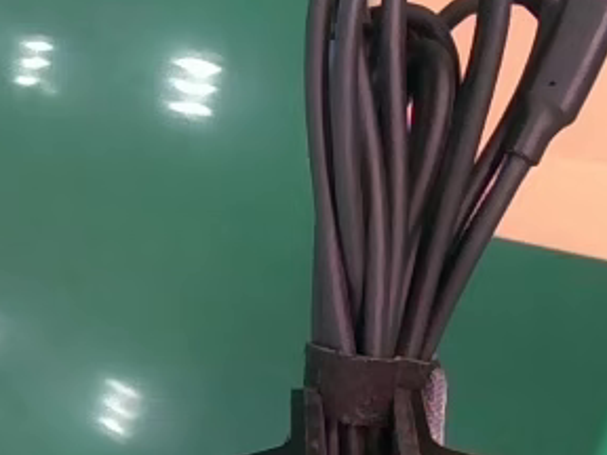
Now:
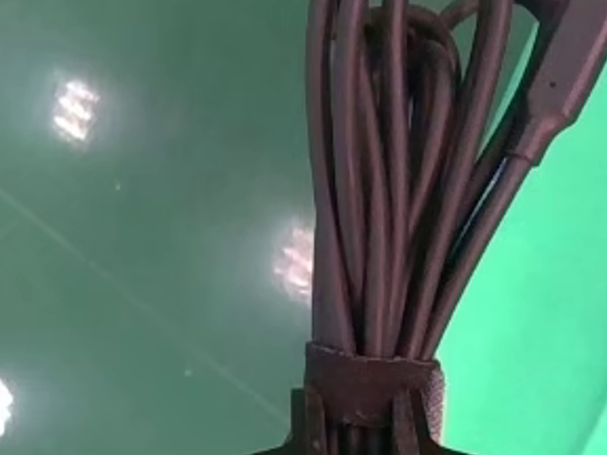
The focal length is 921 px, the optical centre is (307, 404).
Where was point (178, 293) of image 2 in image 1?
out of view
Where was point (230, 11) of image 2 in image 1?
out of view
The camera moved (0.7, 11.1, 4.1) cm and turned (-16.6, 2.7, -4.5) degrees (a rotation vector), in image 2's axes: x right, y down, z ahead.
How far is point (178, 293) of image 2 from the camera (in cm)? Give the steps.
Same point in image 1: out of view, so can't triangulate
Estimated depth ≈ 48.7 cm
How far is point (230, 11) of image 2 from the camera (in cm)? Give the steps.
Same point in image 1: out of view, so can't triangulate
Estimated depth ≈ 44.2 cm
